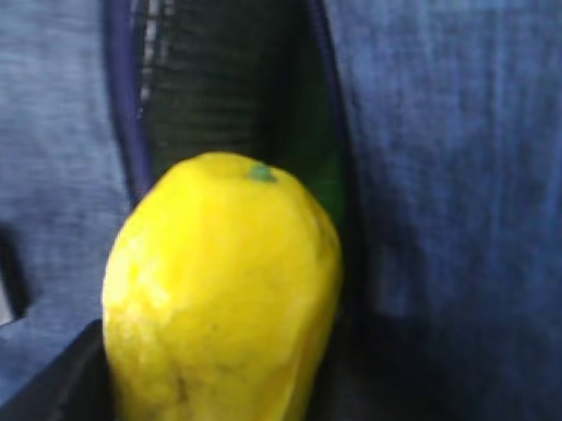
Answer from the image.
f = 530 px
Input: How far is the bumpy oval lemon at x=218, y=327 from the end of the gripper fingers in inches? Digits only.
Output: 1.4
